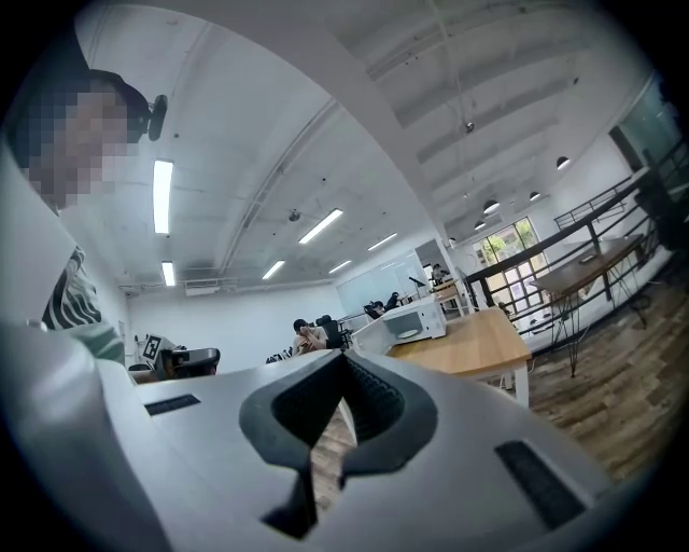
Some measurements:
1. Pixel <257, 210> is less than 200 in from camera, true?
Yes.
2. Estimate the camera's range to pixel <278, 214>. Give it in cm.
345.6
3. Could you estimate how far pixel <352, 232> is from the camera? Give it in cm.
579.4
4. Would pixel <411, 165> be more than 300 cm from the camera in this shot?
No.
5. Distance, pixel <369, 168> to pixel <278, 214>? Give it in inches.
89.1
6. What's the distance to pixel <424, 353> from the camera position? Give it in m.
0.864
